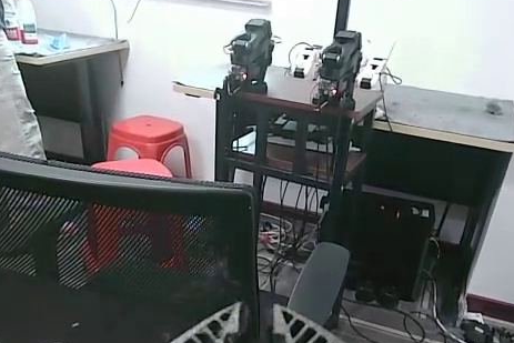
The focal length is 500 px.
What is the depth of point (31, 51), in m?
1.678
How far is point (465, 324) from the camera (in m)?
1.486
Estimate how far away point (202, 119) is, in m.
1.947
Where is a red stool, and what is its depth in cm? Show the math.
Location: (143, 137)
Endpoints: (111, 132), (189, 152)
Apparent span = sqrt((189 - 111)^2 + (152 - 132)^2) = 81 px
Physical span ≈ 29.1 cm
Distance from the camera = focal length * physical span / apparent span = 500 * 29.1 / 81 = 179.6 cm
